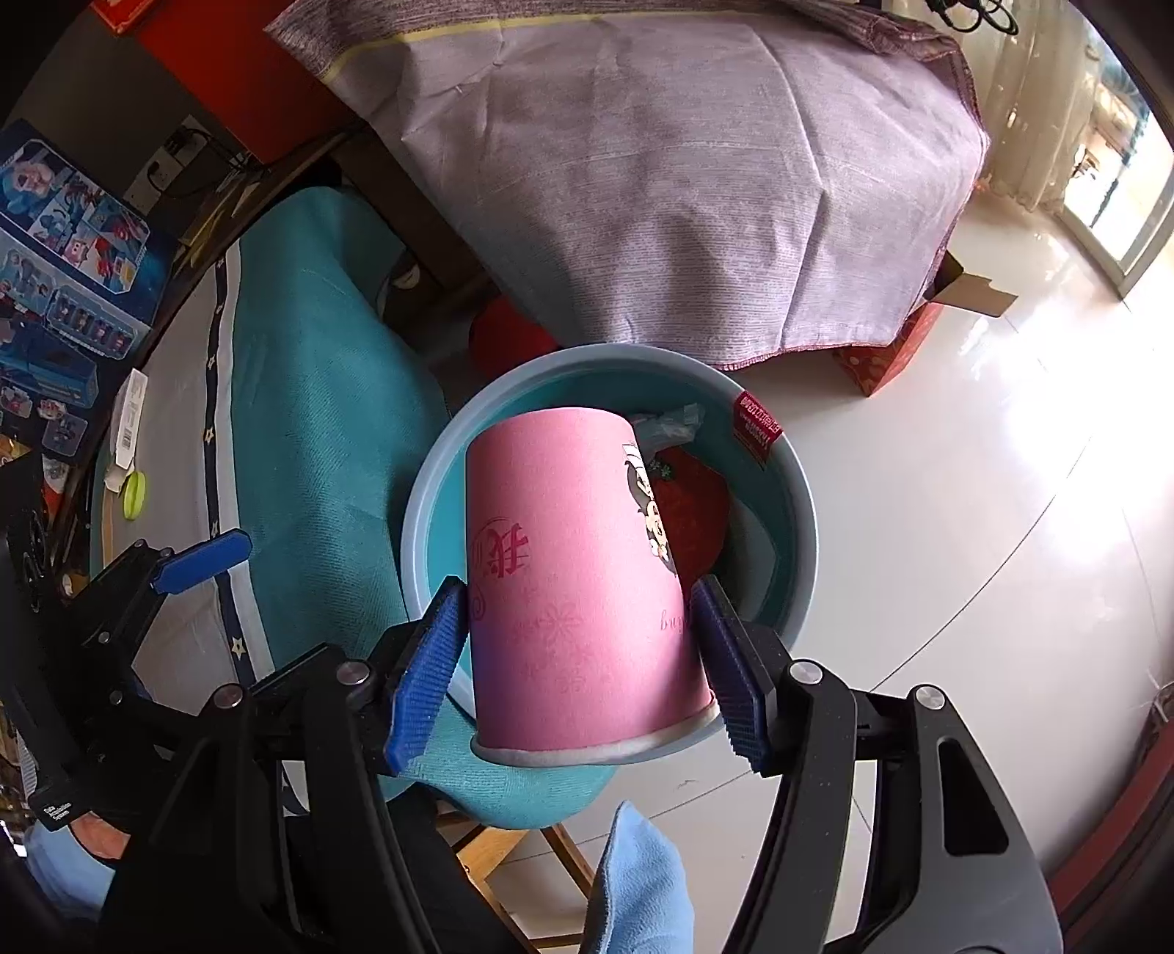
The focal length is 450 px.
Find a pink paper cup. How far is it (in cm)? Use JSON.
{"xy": [588, 671], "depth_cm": 8.6}
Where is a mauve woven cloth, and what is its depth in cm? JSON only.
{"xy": [731, 183], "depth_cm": 22.0}
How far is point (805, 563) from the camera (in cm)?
19.4
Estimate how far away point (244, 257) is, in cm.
35.2
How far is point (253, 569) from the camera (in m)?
0.223
